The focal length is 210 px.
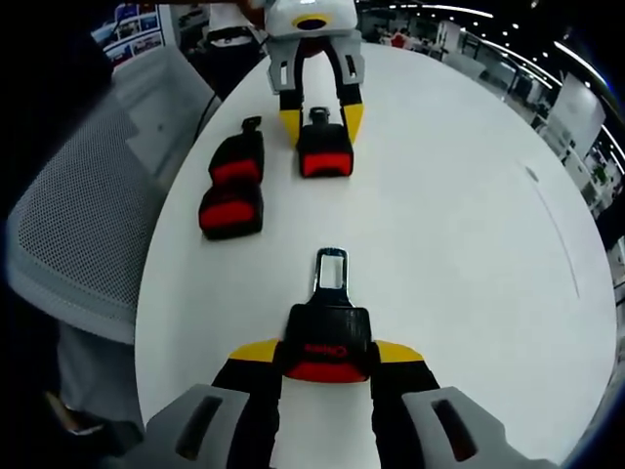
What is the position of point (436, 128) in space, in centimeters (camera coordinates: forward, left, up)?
(27.2, -19.8, 19.1)

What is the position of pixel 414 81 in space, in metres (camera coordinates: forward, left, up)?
(0.419, -0.277, 0.464)

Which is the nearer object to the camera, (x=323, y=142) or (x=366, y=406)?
(x=366, y=406)

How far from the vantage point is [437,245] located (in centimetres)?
16.8

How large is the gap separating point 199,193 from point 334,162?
0.490 feet

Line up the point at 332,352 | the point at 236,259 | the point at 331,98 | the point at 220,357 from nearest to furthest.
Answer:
the point at 332,352, the point at 220,357, the point at 236,259, the point at 331,98

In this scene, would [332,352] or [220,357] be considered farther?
[220,357]

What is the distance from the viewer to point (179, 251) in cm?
16.6

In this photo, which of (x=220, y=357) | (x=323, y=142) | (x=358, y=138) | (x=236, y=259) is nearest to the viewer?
(x=220, y=357)

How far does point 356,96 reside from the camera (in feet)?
0.59

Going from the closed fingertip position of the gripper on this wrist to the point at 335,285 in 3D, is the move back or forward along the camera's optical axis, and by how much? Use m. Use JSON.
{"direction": "forward", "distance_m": 0.024}

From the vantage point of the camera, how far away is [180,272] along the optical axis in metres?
0.16

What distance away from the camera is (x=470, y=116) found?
0.33m

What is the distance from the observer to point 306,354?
0.10 m

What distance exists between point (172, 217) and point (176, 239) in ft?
0.11

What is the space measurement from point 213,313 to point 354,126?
0.23 metres

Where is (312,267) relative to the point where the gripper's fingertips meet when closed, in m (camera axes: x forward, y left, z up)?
(0.034, 0.009, 0.042)

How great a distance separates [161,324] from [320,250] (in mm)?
157

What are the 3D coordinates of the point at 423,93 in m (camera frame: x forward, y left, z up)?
(0.365, -0.257, 0.365)

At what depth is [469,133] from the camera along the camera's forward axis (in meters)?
0.28

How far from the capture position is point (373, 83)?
0.37 m

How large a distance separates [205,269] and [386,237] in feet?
0.52

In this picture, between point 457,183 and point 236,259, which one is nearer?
point 236,259

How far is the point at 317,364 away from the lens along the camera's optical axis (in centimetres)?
9.8

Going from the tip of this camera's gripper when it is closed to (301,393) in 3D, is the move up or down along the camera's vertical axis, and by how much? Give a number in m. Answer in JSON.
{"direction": "down", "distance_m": 0.043}

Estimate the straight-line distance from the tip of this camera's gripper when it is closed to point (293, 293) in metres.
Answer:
0.04

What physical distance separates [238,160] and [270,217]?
62 millimetres
